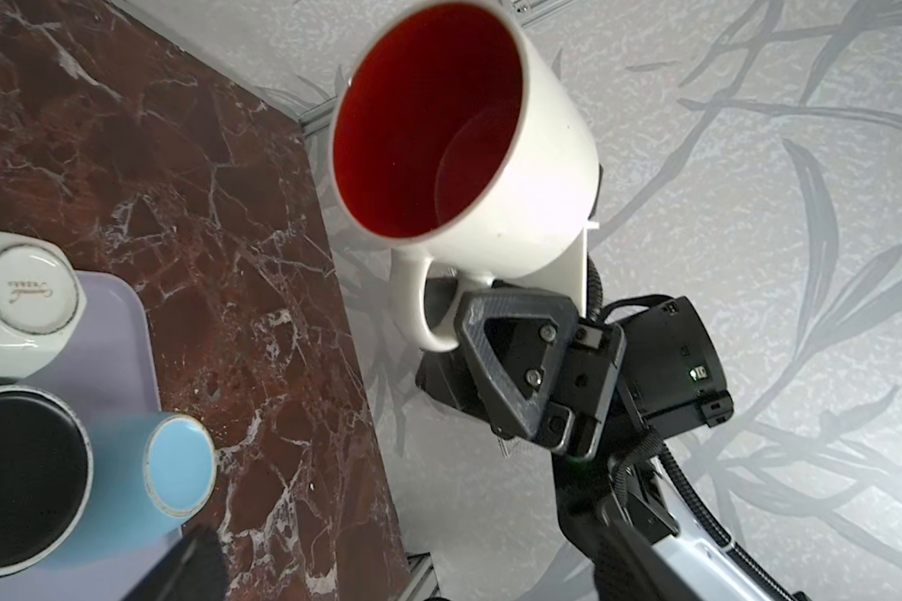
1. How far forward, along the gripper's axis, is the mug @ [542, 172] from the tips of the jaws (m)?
0.104
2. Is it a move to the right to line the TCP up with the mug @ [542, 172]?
Yes.
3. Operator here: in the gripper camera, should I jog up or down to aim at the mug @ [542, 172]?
up
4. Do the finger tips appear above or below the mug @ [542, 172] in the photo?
Below.
